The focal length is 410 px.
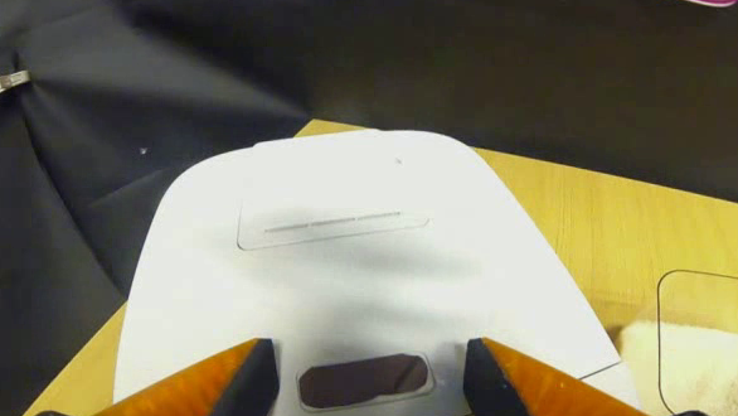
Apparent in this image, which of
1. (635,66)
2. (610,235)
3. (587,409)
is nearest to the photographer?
(587,409)

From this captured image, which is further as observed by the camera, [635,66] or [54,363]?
[54,363]

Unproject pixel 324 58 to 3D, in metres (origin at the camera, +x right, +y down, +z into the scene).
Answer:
(-0.060, -0.223, 0.496)

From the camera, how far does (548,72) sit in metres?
0.415

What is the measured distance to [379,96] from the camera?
1.740ft

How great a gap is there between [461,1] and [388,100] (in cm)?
19.5

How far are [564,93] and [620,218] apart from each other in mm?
215

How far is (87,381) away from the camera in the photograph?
0.907 feet

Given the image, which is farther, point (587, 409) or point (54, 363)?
point (54, 363)

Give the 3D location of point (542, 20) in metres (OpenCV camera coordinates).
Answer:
(0.185, -0.224, 0.358)

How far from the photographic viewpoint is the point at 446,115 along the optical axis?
0.528 metres

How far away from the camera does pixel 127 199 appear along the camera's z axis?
63.7 centimetres

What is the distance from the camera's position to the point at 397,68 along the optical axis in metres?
0.480

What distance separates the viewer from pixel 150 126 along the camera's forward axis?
60.6 centimetres

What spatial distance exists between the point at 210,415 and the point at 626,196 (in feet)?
2.008

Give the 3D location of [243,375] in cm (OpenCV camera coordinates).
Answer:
(-4.5, 6.8, 12.9)

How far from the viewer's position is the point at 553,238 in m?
0.468

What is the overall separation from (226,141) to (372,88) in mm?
293

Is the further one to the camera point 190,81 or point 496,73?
point 190,81

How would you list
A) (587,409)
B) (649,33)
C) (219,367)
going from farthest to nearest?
1. (649,33)
2. (219,367)
3. (587,409)

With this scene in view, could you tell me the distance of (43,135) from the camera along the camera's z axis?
1.615 feet

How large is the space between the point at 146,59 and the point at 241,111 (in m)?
0.190

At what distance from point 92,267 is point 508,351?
28.70 inches
